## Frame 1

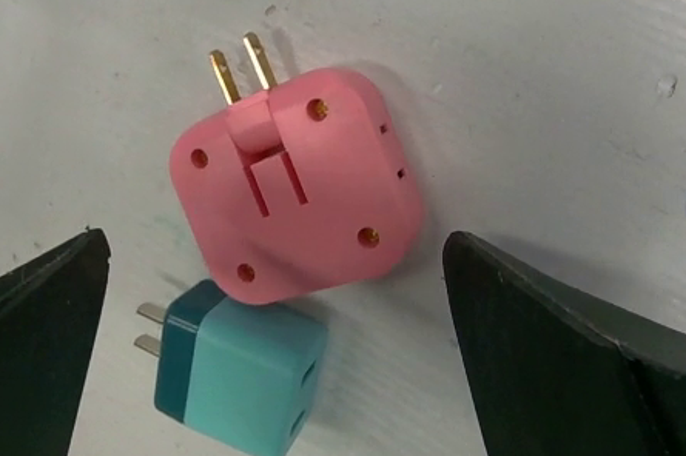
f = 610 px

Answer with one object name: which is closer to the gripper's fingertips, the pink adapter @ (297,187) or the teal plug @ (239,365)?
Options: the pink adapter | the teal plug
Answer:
the pink adapter
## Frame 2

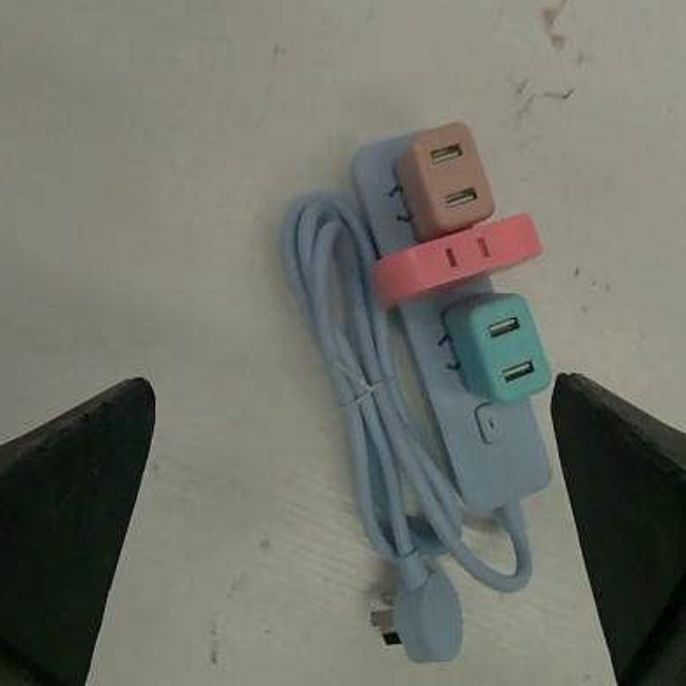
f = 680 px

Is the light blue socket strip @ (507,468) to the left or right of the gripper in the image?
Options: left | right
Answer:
right
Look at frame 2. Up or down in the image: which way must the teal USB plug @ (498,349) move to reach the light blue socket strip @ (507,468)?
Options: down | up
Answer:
down
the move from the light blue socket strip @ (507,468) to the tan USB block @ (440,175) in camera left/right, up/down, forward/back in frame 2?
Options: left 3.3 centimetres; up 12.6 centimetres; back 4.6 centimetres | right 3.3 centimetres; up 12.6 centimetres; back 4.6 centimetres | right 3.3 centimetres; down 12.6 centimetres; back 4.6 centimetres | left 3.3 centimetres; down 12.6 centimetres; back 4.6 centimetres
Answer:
left 3.3 centimetres; up 12.6 centimetres; back 4.6 centimetres
